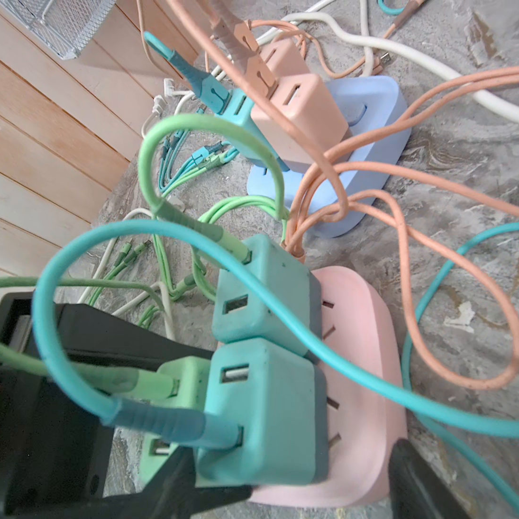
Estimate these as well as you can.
If the robot picked up the teal plug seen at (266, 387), it would carry it to the pink socket strip by moving it to the right in the frame.
best vertical move in the frame to get closer to the teal plug: up
